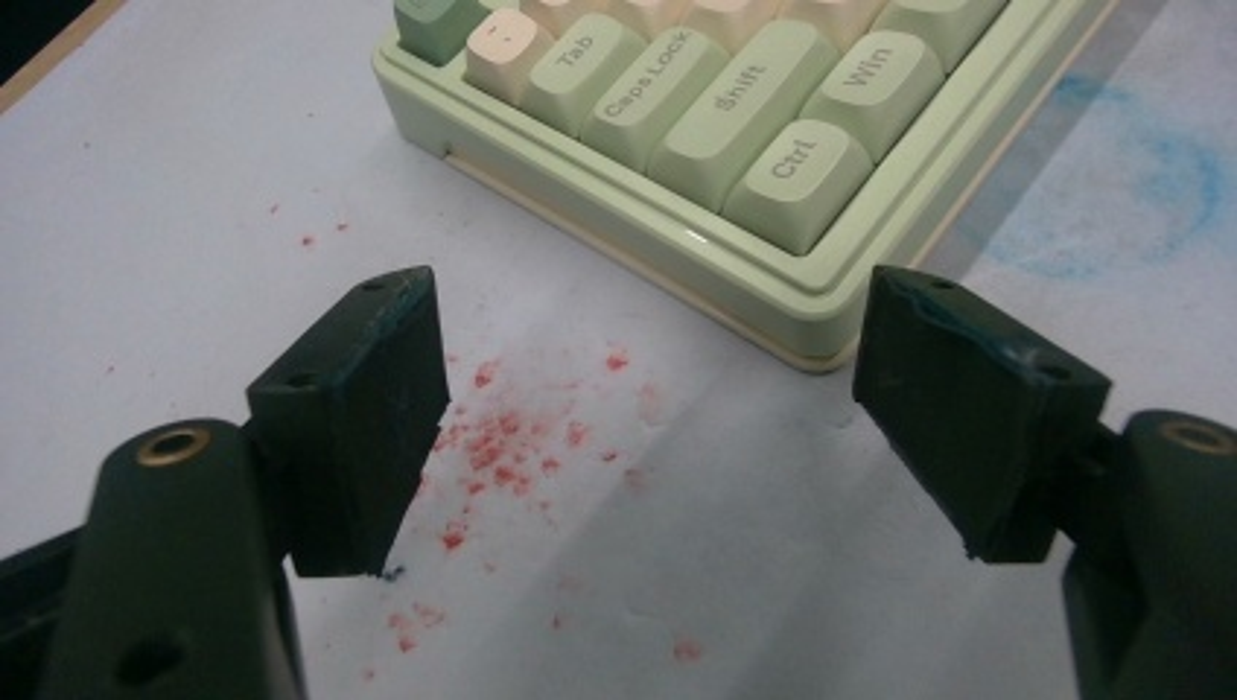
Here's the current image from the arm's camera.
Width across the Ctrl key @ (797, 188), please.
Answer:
0.9 in
